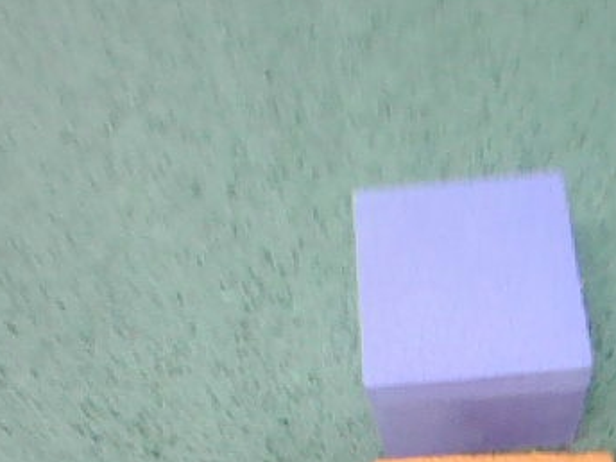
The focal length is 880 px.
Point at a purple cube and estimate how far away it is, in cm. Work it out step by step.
Location: (473, 316)
Opposite edges: (362, 328), (583, 306)
Size in the image = √((583 - 362)² + (328 - 306)²) = 222 px
Actual size ≈ 5.9 cm
Depth = focal length × actual size / size in the image = 880 × 5.9 / 222 = 23.4 cm
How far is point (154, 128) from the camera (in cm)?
34.3
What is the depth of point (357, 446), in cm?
28.3
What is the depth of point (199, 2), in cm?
36.8
